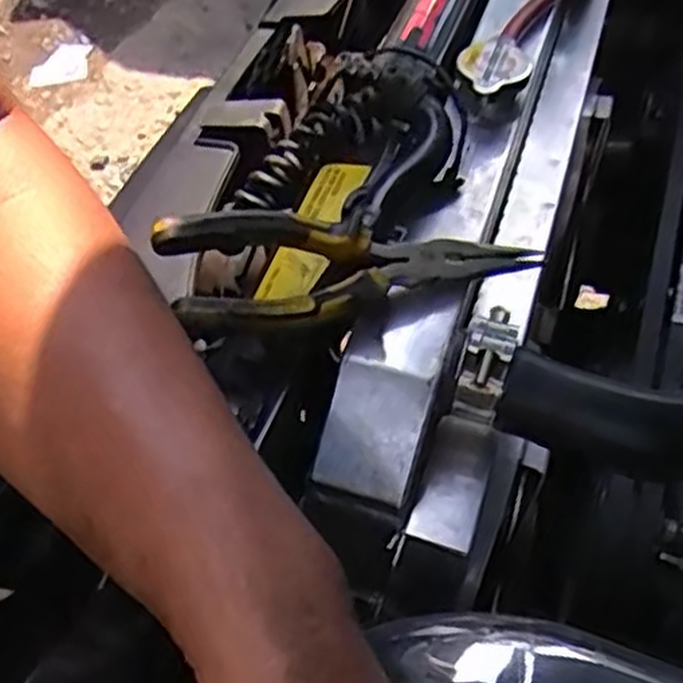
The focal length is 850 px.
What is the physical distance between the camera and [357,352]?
0.401 m

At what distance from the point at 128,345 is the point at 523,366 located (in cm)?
19.2

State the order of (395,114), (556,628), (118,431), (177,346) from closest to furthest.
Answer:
(118,431), (177,346), (556,628), (395,114)

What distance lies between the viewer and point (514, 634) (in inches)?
13.63

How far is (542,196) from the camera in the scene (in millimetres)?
545

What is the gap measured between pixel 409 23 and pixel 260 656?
1.502ft

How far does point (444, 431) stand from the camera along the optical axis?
0.444 meters

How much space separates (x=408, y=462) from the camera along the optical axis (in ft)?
1.288

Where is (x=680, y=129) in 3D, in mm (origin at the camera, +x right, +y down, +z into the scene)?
(264, -165, 688)

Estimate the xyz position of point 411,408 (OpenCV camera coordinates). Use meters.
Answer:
(0.031, 0.031, 0.393)

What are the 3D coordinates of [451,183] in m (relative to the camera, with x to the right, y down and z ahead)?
(0.059, -0.085, 0.468)

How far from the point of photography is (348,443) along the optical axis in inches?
15.77

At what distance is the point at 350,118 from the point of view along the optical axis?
488 mm

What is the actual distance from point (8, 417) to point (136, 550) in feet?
0.225

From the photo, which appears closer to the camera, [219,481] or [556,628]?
[219,481]

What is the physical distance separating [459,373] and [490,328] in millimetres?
26

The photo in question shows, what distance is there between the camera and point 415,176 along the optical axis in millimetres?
453

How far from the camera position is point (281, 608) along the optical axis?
255 mm

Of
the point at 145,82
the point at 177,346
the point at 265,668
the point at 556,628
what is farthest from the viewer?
the point at 145,82

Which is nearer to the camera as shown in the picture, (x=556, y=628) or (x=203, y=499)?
(x=203, y=499)

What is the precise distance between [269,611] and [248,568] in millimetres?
14

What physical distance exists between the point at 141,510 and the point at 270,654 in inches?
2.37

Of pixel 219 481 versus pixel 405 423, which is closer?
pixel 219 481
